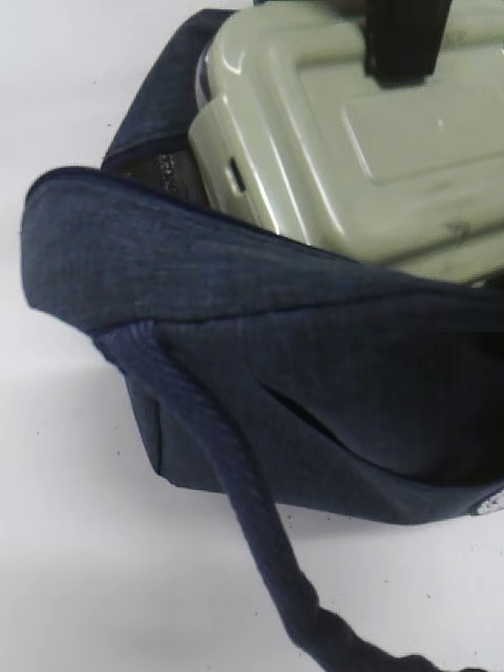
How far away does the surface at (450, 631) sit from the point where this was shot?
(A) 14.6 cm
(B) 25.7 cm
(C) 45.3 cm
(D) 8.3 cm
B
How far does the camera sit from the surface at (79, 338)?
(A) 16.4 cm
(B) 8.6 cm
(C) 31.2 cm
C
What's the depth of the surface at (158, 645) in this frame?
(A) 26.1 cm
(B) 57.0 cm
A
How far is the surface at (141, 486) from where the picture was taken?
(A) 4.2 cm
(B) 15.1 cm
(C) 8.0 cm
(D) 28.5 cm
D
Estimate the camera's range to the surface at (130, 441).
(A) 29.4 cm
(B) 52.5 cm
A
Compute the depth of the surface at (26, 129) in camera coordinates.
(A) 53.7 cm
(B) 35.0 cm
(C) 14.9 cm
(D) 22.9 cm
B
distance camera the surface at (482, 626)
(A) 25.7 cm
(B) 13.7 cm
A
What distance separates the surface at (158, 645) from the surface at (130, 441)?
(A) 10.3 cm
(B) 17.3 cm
A
